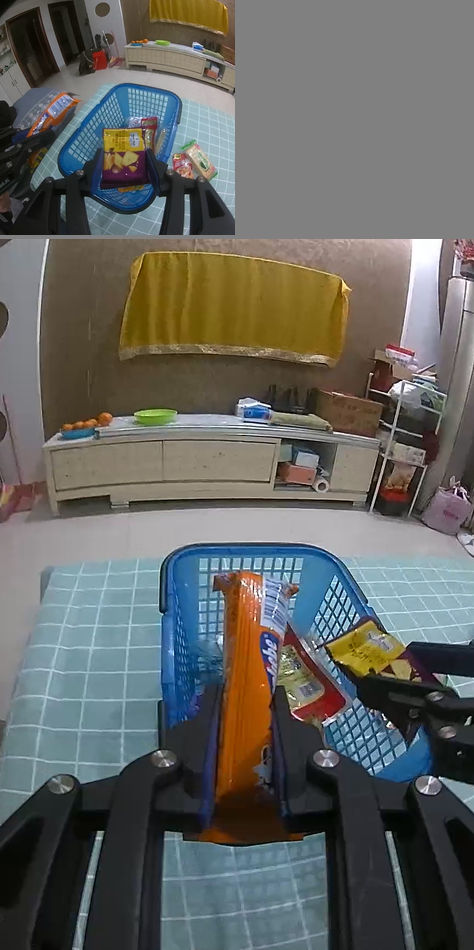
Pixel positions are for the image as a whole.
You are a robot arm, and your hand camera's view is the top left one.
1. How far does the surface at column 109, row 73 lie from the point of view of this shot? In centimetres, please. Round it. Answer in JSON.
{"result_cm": 145}
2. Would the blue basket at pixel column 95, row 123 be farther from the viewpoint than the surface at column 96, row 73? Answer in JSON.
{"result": false}
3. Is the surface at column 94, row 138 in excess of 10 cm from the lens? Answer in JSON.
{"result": true}
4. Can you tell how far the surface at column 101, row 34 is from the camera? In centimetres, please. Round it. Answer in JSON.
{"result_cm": 145}
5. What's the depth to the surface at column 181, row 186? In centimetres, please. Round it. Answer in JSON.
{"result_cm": 5}
